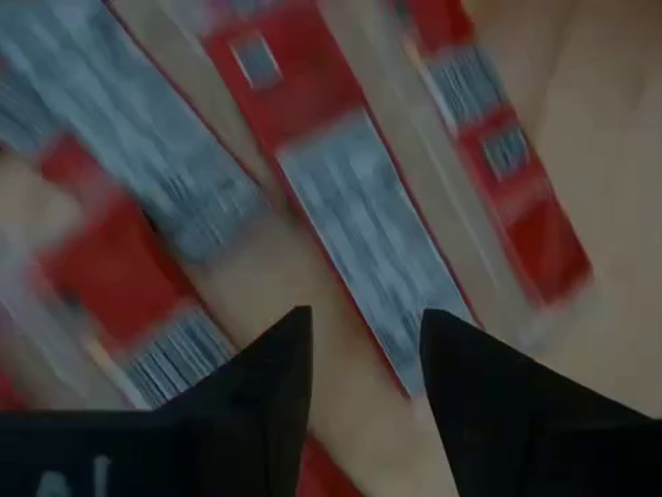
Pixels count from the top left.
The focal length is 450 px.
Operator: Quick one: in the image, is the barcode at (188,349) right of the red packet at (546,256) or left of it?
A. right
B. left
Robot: B
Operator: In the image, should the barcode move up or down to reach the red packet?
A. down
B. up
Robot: B
